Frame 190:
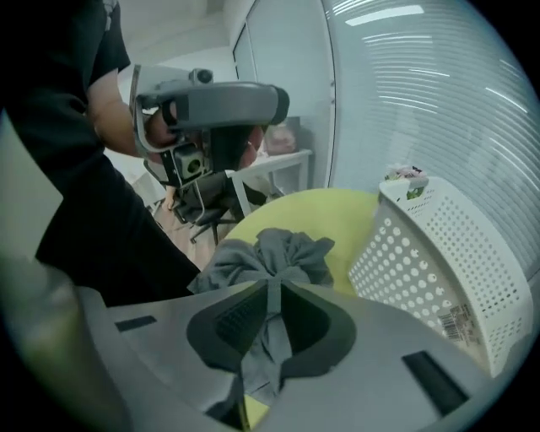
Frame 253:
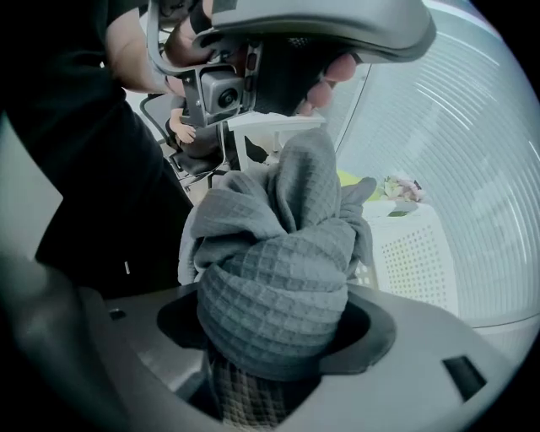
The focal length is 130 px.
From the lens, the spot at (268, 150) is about 1.628 meters away.
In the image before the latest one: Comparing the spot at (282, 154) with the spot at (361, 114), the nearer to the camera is the spot at (361, 114).
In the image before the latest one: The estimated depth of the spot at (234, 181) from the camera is 0.748 meters.
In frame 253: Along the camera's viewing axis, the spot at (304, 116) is 0.676 meters out.
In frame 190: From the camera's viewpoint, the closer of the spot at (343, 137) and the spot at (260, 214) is the spot at (260, 214).
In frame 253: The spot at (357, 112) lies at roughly 0.469 meters from the camera.
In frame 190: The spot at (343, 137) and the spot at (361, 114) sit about 0.160 meters from each other.
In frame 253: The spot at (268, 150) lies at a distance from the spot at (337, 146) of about 1.143 meters.
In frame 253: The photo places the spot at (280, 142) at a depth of 1.543 meters.
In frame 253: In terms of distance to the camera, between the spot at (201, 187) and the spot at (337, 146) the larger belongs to the spot at (201, 187).
